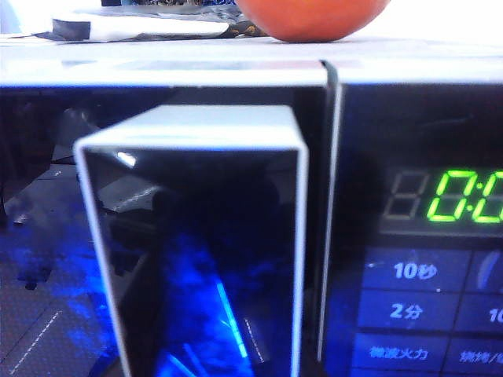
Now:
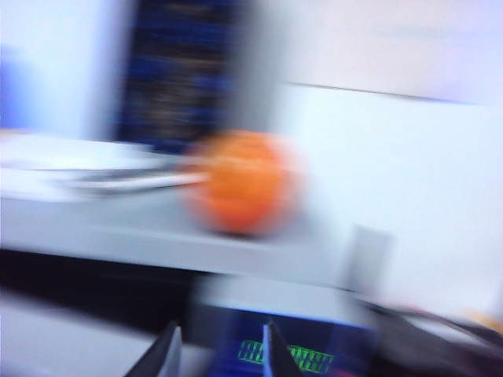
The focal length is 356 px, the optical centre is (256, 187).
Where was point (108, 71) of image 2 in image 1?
out of view
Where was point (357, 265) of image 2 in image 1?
hidden
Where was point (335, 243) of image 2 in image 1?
hidden
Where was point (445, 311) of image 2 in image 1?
out of view
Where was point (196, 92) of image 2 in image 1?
out of view
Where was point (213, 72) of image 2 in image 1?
out of view
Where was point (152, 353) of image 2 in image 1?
on the gripper
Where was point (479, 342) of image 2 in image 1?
out of view
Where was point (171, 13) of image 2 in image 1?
out of view
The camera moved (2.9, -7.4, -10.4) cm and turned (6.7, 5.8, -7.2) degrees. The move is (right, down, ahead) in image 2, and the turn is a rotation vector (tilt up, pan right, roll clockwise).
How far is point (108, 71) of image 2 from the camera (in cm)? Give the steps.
Match in image 1: out of view, so can't triangulate
Depth by eye ≈ 66.1 cm
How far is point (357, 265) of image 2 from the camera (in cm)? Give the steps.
Match in image 1: hidden, so can't triangulate
Depth by eye ≈ 66.2 cm
